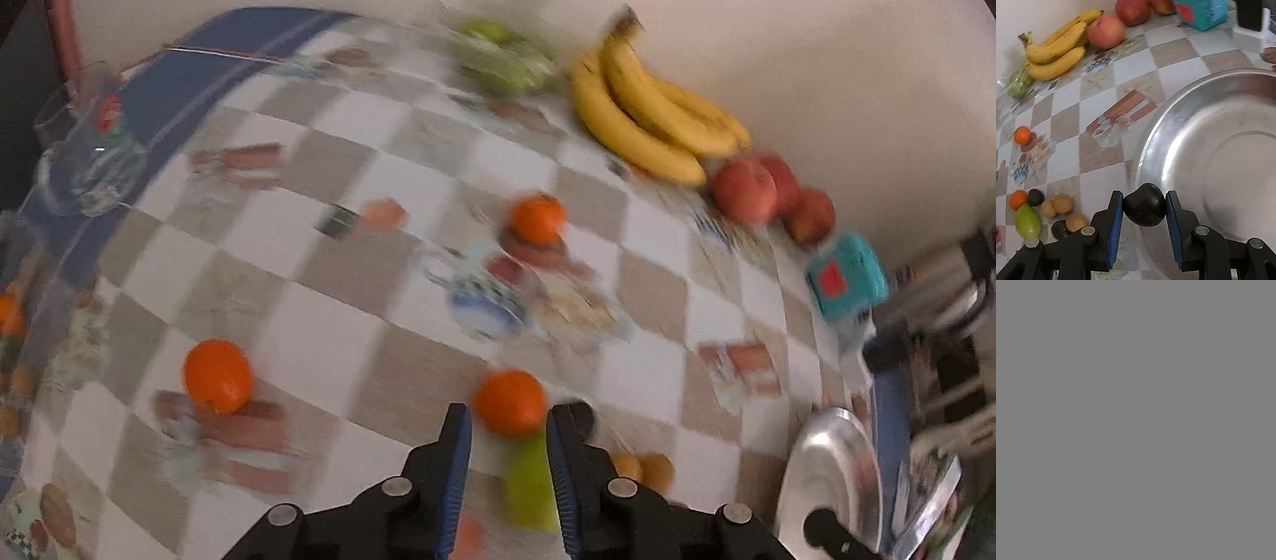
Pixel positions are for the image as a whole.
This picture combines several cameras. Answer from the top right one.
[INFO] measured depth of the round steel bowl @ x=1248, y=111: 6.9 in
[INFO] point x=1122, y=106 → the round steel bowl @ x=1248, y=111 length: 6.4 in
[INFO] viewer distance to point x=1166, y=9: 11.9 in
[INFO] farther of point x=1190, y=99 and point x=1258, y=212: point x=1190, y=99
